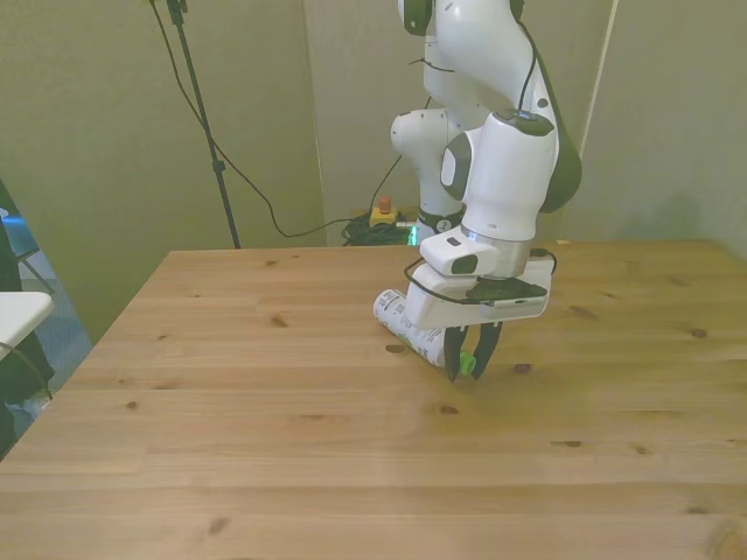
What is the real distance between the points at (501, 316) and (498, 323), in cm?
1.8
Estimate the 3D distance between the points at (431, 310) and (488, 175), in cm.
16.8
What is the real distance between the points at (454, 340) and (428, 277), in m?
0.108
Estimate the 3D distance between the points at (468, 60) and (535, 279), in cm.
32.7
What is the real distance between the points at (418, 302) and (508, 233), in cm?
12.8
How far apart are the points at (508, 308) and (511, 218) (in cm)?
13.9
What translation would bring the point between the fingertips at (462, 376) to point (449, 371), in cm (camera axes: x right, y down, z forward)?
-2.1, -1.0, -1.7
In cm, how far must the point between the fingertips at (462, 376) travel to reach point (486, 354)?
4.9
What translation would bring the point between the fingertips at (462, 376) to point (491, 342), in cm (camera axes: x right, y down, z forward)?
3.4, -5.1, -2.6
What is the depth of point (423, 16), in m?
0.759
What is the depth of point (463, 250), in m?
0.524
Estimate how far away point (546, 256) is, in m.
0.591
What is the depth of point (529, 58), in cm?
62.9
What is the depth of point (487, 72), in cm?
65.8
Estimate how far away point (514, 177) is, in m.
0.480
